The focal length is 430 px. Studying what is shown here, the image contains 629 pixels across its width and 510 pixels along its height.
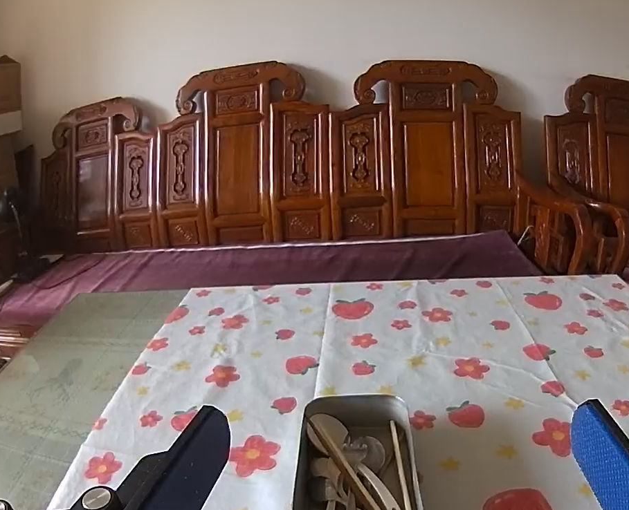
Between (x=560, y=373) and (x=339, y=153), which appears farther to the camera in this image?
(x=339, y=153)

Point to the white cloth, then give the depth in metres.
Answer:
[471,357], 0.615 metres

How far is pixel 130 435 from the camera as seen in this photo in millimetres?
525

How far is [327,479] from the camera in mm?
415

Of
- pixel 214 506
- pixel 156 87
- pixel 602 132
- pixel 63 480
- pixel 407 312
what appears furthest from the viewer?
pixel 156 87

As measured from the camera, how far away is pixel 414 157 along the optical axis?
4.805ft

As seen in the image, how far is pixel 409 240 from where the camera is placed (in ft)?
4.746

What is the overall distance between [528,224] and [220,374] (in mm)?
1133

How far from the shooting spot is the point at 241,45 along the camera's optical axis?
1501mm

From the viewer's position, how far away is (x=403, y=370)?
0.612m

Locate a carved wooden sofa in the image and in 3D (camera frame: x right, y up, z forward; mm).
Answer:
(299, 177), at (-60, 280, 1542)

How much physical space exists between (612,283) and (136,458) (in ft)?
3.221

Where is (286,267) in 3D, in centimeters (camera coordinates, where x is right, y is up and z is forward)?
(-8.9, -3.7, 132.1)

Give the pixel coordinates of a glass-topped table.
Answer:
(55, 370)

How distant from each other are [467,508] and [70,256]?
185.5 centimetres

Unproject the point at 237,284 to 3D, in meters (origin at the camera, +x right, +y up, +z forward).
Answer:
(-0.228, -0.083, 1.243)

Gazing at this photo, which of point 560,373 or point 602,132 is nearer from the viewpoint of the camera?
point 560,373

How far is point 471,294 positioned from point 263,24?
128.2cm

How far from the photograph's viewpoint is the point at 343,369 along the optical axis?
632mm

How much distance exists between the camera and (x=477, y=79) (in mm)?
1370
